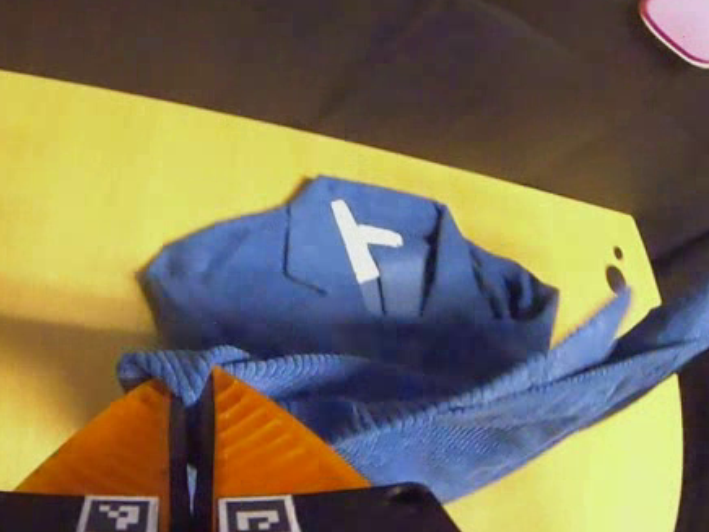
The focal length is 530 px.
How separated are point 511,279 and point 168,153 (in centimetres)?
42.8

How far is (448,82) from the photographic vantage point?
467 mm

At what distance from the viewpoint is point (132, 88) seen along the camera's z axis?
0.444m

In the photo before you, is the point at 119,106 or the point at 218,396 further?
the point at 119,106

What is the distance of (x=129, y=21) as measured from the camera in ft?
1.135

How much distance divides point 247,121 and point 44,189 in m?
0.230

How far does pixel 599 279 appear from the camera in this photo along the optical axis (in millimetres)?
769

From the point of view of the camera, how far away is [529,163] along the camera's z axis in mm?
655

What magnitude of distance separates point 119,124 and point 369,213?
0.927ft

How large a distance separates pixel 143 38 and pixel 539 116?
42.2 cm

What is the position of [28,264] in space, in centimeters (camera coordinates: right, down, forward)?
(-26.1, 0.5, 36.3)

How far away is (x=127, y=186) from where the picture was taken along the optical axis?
437mm

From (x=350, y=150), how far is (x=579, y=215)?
0.445m

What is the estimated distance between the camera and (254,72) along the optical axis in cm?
43.7

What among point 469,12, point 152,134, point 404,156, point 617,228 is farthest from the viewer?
point 617,228

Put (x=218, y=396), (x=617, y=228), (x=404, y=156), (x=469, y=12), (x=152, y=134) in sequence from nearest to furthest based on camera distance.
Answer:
(x=218, y=396)
(x=469, y=12)
(x=152, y=134)
(x=404, y=156)
(x=617, y=228)

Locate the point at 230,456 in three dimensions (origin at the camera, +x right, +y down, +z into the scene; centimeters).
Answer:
(-2.4, 4.7, 10.4)

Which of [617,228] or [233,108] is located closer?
[233,108]

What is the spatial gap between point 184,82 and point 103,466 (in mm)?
443

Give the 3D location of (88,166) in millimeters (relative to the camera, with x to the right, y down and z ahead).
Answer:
(-242, -102, 423)

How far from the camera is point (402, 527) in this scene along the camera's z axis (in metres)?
0.080

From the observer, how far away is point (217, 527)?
76 millimetres

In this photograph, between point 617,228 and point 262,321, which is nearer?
point 262,321
